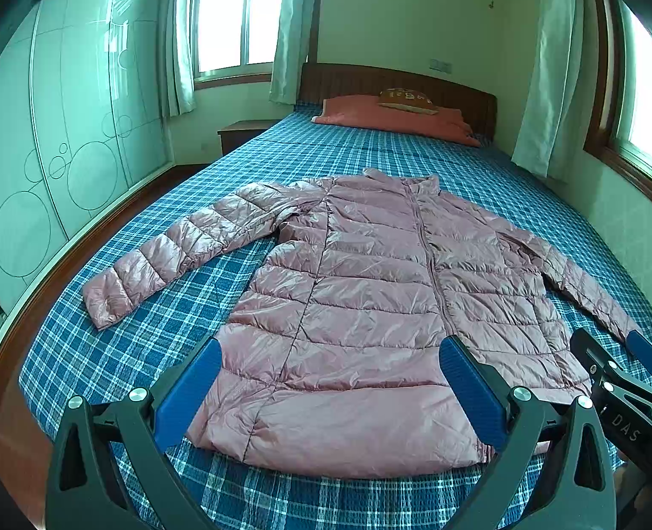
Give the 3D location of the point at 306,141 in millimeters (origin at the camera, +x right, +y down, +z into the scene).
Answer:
(-82, -519, 1022)

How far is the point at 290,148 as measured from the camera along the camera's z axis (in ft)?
3.092

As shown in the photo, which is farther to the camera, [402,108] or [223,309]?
[402,108]

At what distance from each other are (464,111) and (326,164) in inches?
57.14

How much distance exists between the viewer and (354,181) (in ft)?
1.957

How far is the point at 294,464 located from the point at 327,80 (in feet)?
6.686

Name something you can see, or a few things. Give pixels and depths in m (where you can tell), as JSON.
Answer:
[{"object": "pink quilted puffer jacket", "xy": [373, 297], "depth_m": 0.328}, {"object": "glass wardrobe", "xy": [54, 139]}, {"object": "nightstand", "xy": [241, 133], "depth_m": 1.623}, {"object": "blue plaid bed", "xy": [160, 331], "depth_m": 0.290}, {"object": "small brown cushion", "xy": [405, 97], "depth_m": 1.294}, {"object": "orange pillow", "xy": [394, 118], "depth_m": 1.309}]

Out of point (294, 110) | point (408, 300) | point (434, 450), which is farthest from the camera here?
point (294, 110)

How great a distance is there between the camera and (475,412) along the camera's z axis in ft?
0.240

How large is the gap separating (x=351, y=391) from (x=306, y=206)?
0.357 m

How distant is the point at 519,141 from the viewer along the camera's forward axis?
782mm

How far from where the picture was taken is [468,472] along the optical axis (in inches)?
6.72

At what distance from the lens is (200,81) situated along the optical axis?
1672mm

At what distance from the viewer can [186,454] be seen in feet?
0.588

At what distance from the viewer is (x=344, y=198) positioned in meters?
0.525

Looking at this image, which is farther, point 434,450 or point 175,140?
point 175,140

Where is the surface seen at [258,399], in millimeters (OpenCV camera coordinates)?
(-61, 121, 210)

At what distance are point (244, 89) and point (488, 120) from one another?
1917mm
